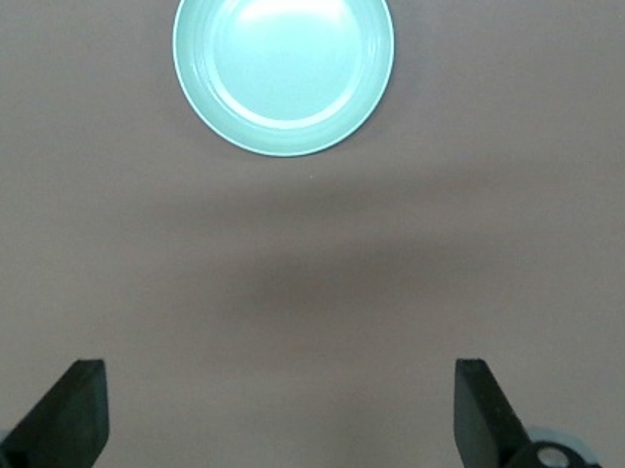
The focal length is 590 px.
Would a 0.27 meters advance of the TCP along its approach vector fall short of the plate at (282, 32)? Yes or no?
Yes
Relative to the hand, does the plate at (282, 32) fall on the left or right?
Horizontally, the plate at (282, 32) is offset from the gripper to the left.
